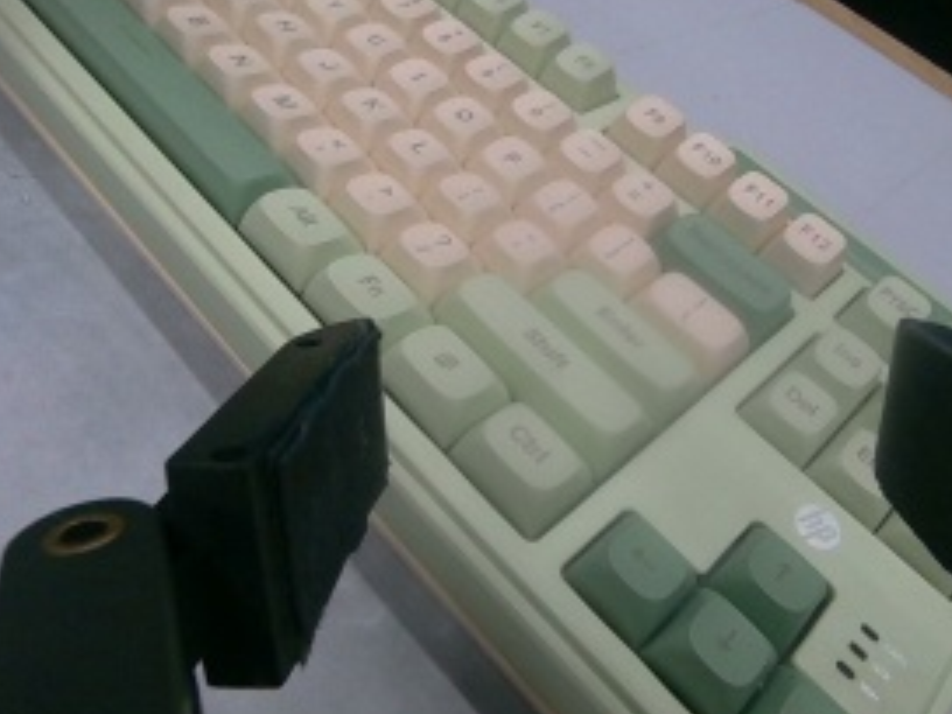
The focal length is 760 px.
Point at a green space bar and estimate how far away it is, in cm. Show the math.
Location: (215, 148)
Edge pixels: (110, 90), (161, 42)
Span in the image = √((161 - 110)² + (90 - 42)²) = 70 px
Physical span ≈ 1.7 cm
Distance = focal length · physical span / span in the image = 760 · 1.7 / 70 = 18.5 cm
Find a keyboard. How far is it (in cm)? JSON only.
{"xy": [358, 138], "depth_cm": 18.8}
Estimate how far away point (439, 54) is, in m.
0.21
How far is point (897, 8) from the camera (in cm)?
155.8
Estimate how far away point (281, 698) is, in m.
0.13
